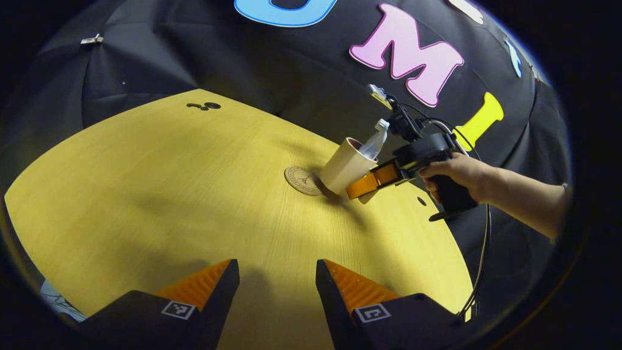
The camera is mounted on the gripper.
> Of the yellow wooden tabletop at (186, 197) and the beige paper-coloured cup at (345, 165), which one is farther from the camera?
beige paper-coloured cup
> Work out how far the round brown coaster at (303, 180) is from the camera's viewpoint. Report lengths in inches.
15.9
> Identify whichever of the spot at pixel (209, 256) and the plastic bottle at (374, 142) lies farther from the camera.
plastic bottle at (374, 142)
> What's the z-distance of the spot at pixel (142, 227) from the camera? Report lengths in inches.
5.7
